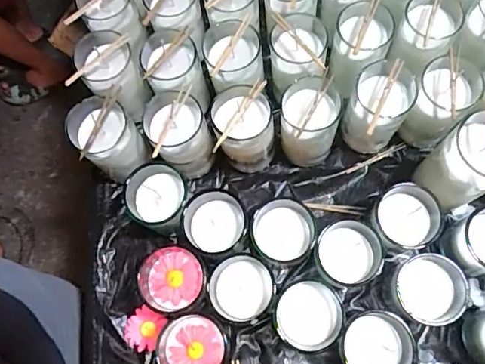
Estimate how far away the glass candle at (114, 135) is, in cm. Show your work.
Edges: (78, 103), (135, 170)
Real size ≈ 10.4 cm
Size in pixels = sqrt((135 - 78)^2 + (170 - 103)^2) = 88 px
Focal length ≈ 450 px
Depth = focal length * real size / size in pixels = 450 * 10.4 / 88 = 53.2 cm
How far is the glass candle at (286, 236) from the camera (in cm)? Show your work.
Edges: (283, 199), (283, 265)
Real size ≈ 7.8 cm
Size in pixels = 265 - 199 = 66 px
Depth = focal length * real size / size in pixels = 450 * 7.8 / 66 = 53.2 cm
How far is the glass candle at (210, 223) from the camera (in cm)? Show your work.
Edges: (214, 190), (214, 256)
Real size ≈ 7.7 cm
Size in pixels = 256 - 190 = 66 px
Depth = focal length * real size / size in pixels = 450 * 7.7 / 66 = 52.5 cm
